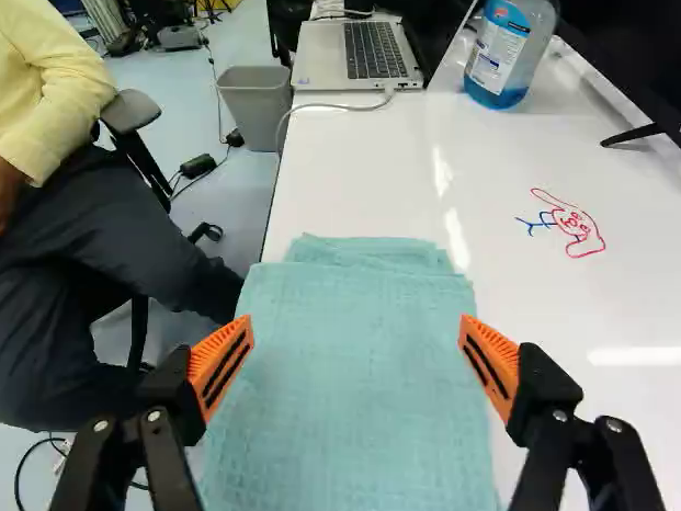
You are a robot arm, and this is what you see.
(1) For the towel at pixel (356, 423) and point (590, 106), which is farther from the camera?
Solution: In terms of distance to the camera, between the towel at pixel (356, 423) and point (590, 106) the larger belongs to point (590, 106).
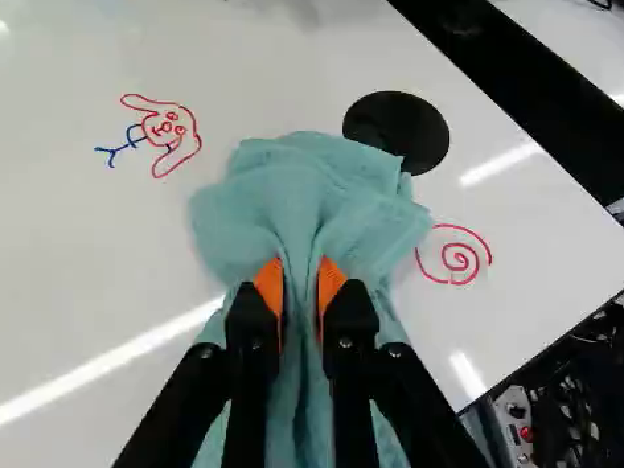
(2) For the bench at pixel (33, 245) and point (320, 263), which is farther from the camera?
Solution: In terms of distance to the camera, between the bench at pixel (33, 245) and point (320, 263) the larger belongs to the bench at pixel (33, 245).
